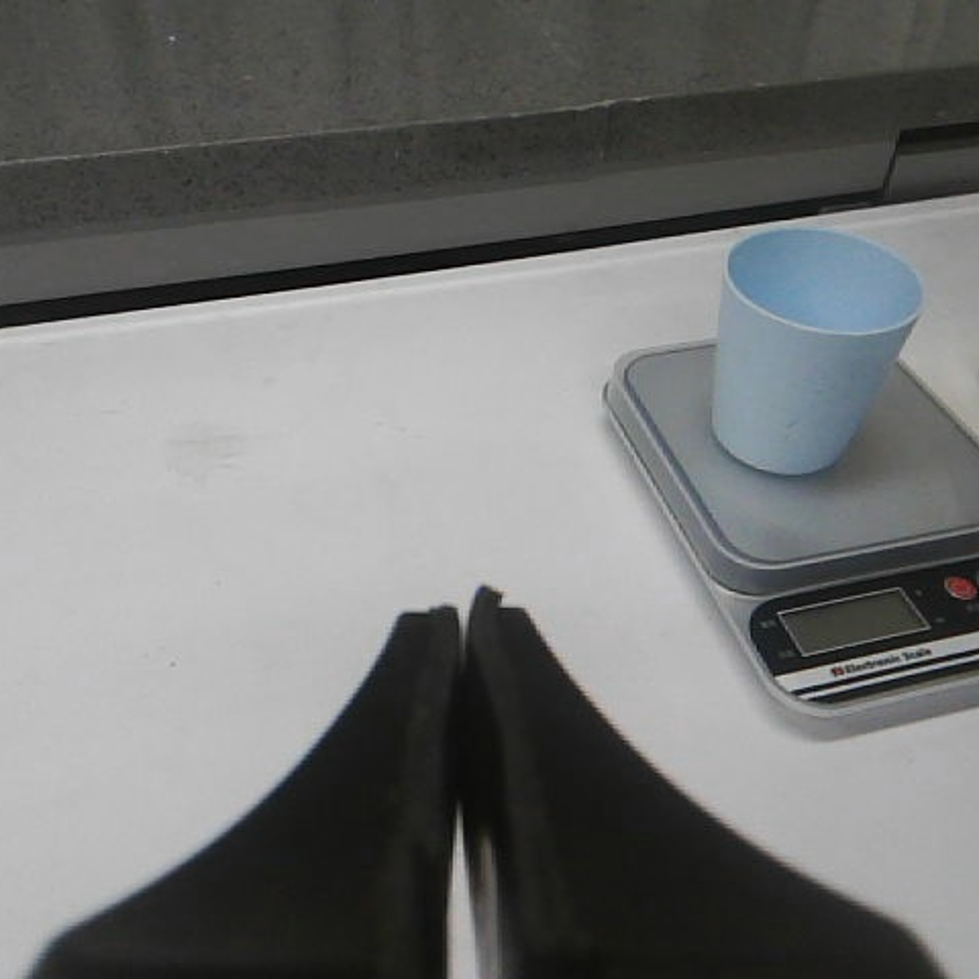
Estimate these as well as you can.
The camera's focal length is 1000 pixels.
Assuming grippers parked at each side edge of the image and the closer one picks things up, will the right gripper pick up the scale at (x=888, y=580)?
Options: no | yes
yes
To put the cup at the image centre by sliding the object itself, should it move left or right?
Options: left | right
left
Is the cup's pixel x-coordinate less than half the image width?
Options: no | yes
no
